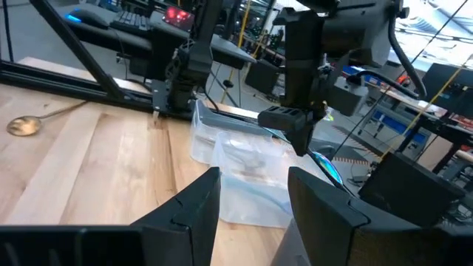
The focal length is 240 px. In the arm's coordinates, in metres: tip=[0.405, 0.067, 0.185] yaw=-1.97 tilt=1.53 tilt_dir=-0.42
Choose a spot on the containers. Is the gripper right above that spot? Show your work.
Containers: pixel (244, 166)
Going straight down, the gripper lands: below the picture
Offset right in the picture ≈ 0.077 m
Offset up in the picture ≈ 0.341 m
Picture right, in the arm's axes = (cos(yaw), sin(yaw)) = (cos(-1.97), sin(-1.97)) = (-0.389, -0.921)
Picture up, in the arm's axes = (-sin(yaw), cos(yaw)) = (0.921, -0.389)
Move = offset right × picture right + offset up × picture up = 0.077 × (-0.389, -0.921) + 0.341 × (0.921, -0.389) = (0.284, -0.204) m
New position = tip + move = (0.405, 0.067) + (0.284, -0.204) = (0.689, -0.137) m
Length of the move = √(0.284² + (-0.204)²) = 0.350 m
Lined up (within 0.02 m)? 0.350 ≥ 0.02, so no
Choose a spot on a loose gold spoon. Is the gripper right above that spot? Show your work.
Loose gold spoon: pixel (21, 126)
Going straight down, the gripper lands: below the picture
Offset right in the picture ≈ -0.291 m
Offset up in the picture ≈ 0.244 m
Picture right, in the arm's axes = (cos(yaw), sin(yaw)) = (cos(-1.97), sin(-1.97)) = (-0.389, -0.921)
Picture up, in the arm's axes = (-sin(yaw), cos(yaw)) = (0.921, -0.389)
Move = offset right × picture right + offset up × picture up = -0.291 × (-0.389, -0.921) + 0.244 × (0.921, -0.389) = (0.338, 0.173) m
New position = tip + move = (0.405, 0.067) + (0.338, 0.173) = (0.743, 0.240) m
Length of the move = √(0.338² + 0.173²) = 0.380 m
Lined up (within 0.02 m)? 0.380 ≥ 0.02, so no
